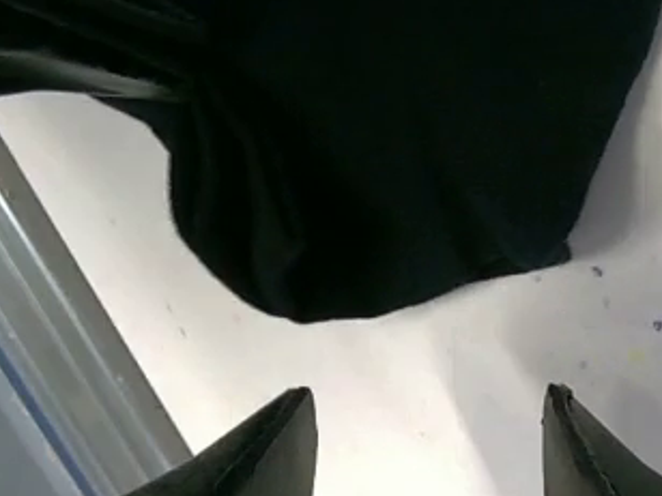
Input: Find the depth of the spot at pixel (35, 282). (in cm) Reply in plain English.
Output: In this image, the depth of the spot at pixel (35, 282) is roughly 29.5 centimeters.
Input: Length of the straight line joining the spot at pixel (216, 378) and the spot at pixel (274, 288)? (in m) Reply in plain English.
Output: In the real scene, the spot at pixel (216, 378) and the spot at pixel (274, 288) are separated by 0.083 meters, point to point.
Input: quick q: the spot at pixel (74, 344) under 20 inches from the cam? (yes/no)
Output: yes
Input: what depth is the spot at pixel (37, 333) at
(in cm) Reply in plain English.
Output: The distance from the camera to the spot at pixel (37, 333) is 30.9 centimeters.
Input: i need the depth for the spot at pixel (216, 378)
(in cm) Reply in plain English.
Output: The spot at pixel (216, 378) lies at roughly 25.3 centimeters from the camera.
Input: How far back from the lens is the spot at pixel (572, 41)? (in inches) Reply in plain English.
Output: The spot at pixel (572, 41) has a depth from the camera of 5.3 inches.
